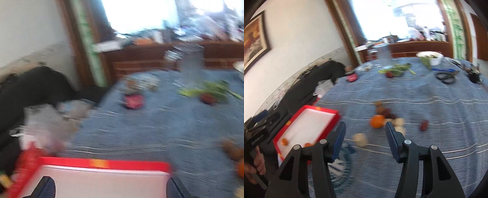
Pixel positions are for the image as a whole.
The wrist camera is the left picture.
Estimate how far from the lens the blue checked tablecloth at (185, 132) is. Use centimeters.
That's 37.0 centimeters.
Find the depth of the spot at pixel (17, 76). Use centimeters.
114.8 centimeters.
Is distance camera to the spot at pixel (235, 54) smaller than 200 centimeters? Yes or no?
Yes
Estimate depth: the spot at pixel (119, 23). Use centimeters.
About 145.5 centimeters.
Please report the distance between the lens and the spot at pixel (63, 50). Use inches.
I'd say 65.4 inches.
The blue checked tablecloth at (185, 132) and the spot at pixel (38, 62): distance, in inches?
Estimated: 55.0 inches.
